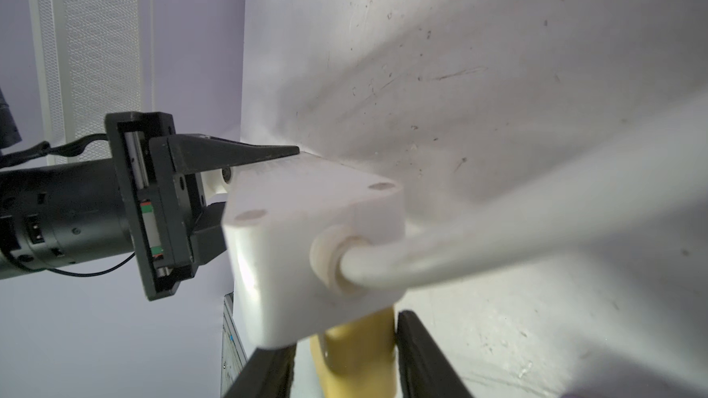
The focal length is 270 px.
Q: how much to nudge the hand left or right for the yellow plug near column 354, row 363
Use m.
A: 0.003 m right
